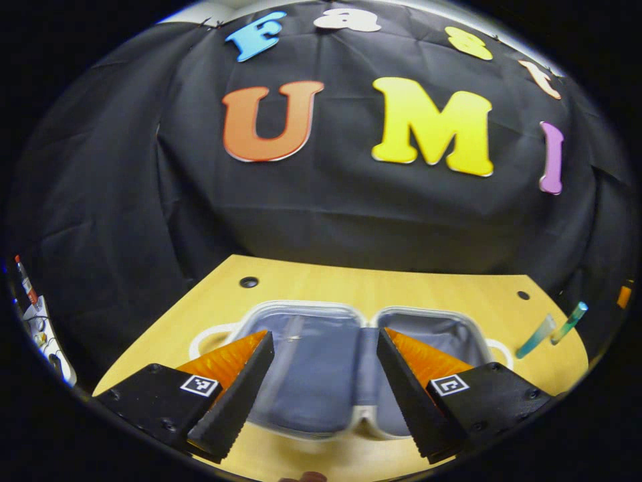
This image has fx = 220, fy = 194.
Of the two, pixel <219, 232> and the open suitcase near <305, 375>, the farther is pixel <219, 232>.
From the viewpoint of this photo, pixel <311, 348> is 11 in away.
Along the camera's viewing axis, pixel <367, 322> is 13 in out.
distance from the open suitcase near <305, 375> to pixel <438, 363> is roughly 8 in
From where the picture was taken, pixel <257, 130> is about 20 in away.
